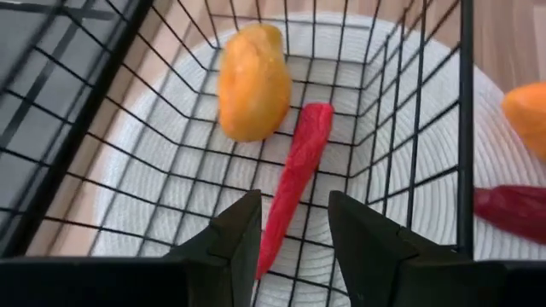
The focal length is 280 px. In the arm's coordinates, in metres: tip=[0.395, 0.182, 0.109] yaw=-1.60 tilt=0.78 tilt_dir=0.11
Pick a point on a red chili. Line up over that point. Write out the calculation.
Red chili: pixel (298, 170)
Going straight down, the gripper lands at: (309, 238)
Gap right in the image ≈ -0.005 m
Gap up in the image ≈ 0.049 m
Image right, in the arm's axes = (cos(yaw), sin(yaw)) = (cos(-1.60), sin(-1.60)) = (-0.029, -1.000)
Image up, in the arm's axes = (-sin(yaw), cos(yaw)) = (1.000, -0.029)
Move = gap right * image right + gap up * image up = -0.005 * (-0.029, -1.000) + 0.049 * (1.000, -0.029) = (0.049, 0.004) m
Target = tip + move = (0.395, 0.182) + (0.049, 0.004) = (0.444, 0.186) m
Distance to move = sqrt(0.049^2 + 0.004^2) = 0.049 m
Lined up already (within 0.02 m)? 0.049 >= 0.02, so no
